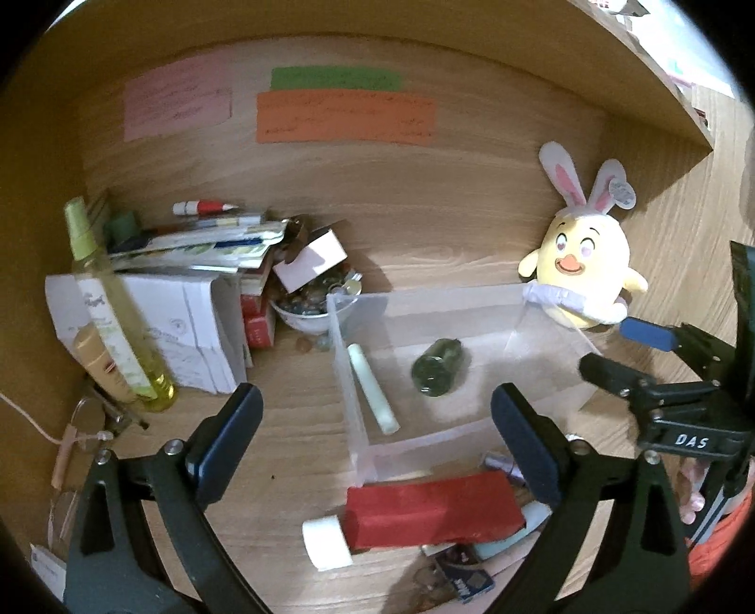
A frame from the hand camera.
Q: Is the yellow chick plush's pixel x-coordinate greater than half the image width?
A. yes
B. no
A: A.
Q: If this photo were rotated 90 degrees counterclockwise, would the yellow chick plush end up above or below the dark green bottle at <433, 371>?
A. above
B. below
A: A.
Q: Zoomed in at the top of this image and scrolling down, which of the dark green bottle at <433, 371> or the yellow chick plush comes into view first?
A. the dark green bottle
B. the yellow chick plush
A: B.
